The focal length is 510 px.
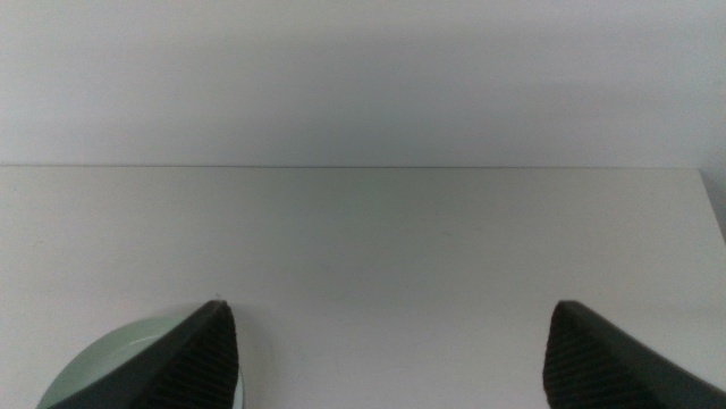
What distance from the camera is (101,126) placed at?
659 millimetres

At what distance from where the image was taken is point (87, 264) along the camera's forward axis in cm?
57.0

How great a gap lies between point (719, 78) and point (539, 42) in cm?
17.4

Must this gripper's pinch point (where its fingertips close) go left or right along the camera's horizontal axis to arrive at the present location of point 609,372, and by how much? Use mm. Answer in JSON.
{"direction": "right", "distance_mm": 37}

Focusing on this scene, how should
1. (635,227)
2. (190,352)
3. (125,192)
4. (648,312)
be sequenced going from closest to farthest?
(190,352)
(648,312)
(635,227)
(125,192)

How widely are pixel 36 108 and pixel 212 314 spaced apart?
67.2cm

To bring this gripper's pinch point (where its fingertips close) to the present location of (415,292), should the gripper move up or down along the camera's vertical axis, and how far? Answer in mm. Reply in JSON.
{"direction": "down", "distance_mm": 57}

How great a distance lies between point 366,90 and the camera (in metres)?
0.551

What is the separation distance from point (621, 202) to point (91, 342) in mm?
563

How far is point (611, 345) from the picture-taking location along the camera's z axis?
0.307 feet

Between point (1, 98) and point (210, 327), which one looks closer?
point (210, 327)

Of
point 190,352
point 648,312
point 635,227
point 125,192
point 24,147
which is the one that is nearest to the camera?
point 190,352

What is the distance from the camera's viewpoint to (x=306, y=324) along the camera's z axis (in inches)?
19.58

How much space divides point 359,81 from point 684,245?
366 mm

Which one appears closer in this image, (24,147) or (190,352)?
(190,352)

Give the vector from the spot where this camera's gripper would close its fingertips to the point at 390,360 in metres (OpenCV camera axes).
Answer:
(0.018, 0.110, 0.346)

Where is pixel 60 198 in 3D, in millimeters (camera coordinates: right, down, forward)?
(-373, -6, 636)

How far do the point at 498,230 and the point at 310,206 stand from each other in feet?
0.705

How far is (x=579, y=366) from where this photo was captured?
10.2 centimetres

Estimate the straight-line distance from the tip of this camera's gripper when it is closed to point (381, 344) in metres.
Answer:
0.371

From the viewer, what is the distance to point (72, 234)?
0.599m

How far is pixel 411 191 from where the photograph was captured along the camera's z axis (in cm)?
60.0

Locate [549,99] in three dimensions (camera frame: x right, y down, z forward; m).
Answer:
(0.190, -0.106, 0.527)

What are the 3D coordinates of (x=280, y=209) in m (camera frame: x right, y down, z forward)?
(-0.097, 0.007, 0.604)

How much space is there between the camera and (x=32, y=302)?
541 millimetres

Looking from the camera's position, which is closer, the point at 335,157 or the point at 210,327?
the point at 210,327

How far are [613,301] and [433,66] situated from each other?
0.926ft
